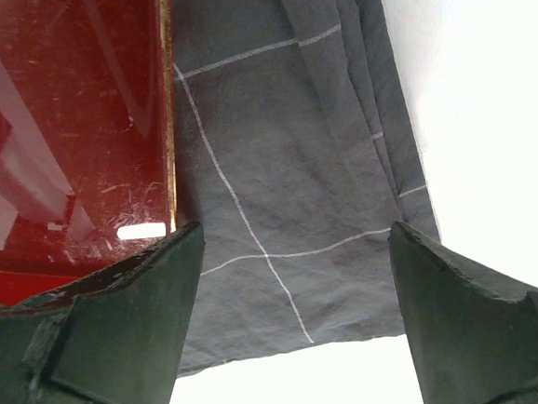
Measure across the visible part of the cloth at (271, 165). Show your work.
Physical size ~ 9.6 cm
Opposite edges: (177, 168), (420, 162)
Size in pixels = sqrt((420 - 177)**2 + (168 - 162)**2) = 243 px
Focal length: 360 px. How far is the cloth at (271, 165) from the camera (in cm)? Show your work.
Distance from the camera = focal length * physical size / size in pixels = 360 * 9.6 / 243 = 14.2 cm
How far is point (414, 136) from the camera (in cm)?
14.3
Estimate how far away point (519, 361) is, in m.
0.063
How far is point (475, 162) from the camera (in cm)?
15.4
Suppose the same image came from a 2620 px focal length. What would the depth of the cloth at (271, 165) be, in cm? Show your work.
Distance from the camera = focal length * physical size / size in pixels = 2620 * 9.6 / 243 = 103.5 cm
